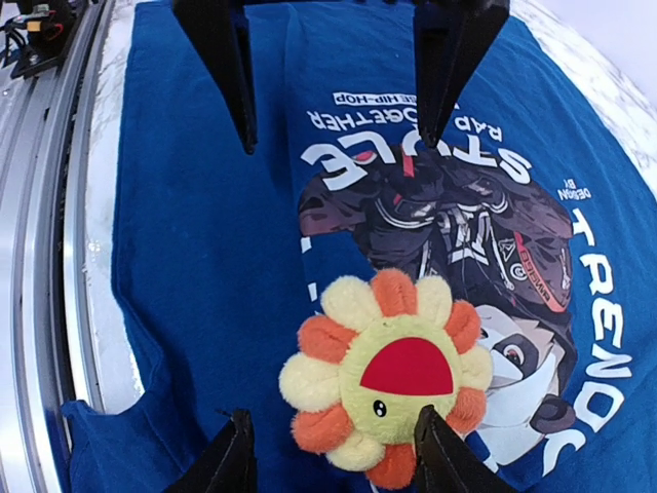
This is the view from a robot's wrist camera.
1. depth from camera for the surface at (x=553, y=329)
15.4 cm
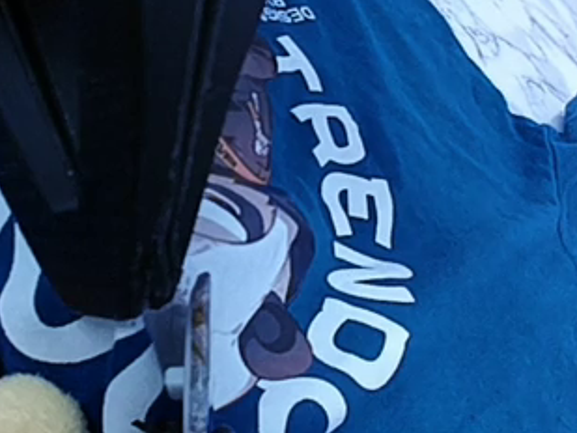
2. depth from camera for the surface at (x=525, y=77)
37.1 cm
